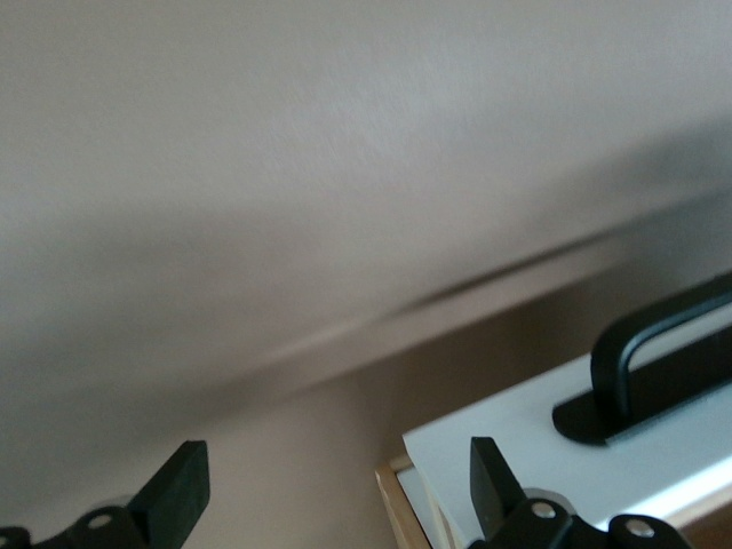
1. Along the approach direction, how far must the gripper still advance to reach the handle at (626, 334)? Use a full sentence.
Depth-wise, along the approach, the handle at (626, 334) lies in front of the fingers by 1.2 inches.
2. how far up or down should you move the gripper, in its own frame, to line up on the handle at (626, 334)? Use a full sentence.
The up/down move of the end effector in its own frame that lines it up with the handle at (626, 334) is 1.4 inches up.
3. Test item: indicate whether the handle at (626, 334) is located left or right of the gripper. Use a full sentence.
For alignment with the handle at (626, 334), the direction of travel is right.
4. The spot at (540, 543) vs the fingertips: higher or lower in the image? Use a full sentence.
In the image, the spot at (540, 543) appears lower than the fingertips.
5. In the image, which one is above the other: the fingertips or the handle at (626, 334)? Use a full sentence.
In the image, the handle at (626, 334) is above the fingertips.
